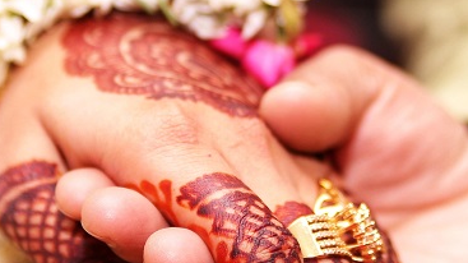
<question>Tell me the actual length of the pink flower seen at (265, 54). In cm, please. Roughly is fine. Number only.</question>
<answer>3</answer>
